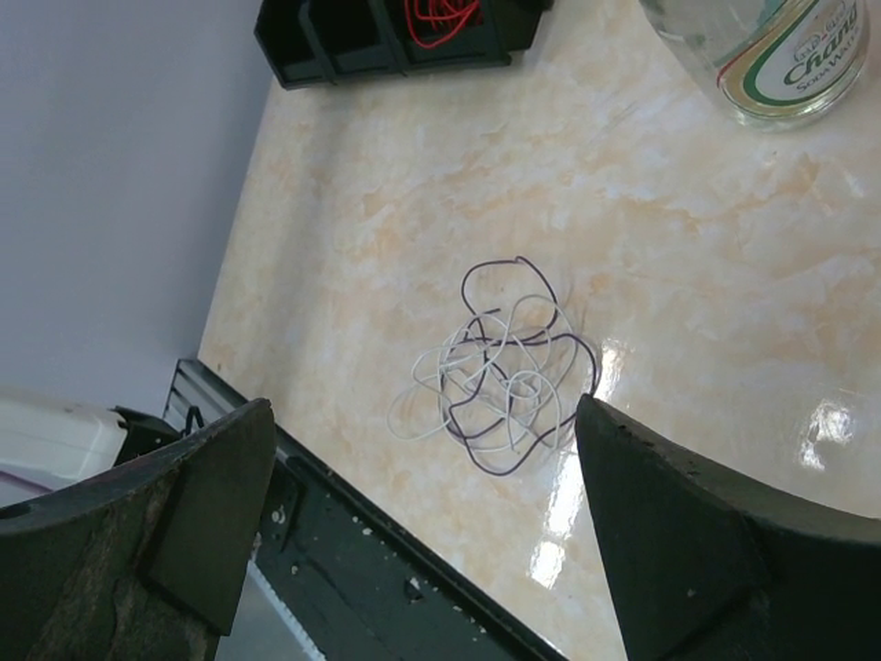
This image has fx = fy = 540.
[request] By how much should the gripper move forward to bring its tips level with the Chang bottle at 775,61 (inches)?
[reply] 5.3
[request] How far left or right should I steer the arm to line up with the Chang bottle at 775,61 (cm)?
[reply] right 13.5
